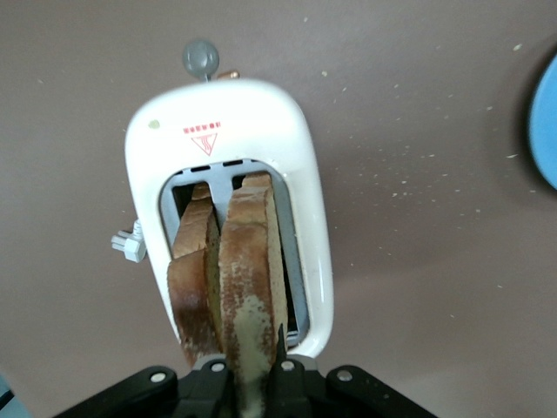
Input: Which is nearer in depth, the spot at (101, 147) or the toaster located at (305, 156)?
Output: toaster located at (305, 156)
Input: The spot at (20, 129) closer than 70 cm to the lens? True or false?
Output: true
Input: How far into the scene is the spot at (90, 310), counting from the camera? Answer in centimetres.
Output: 43.9
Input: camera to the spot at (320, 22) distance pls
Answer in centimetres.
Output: 33.8
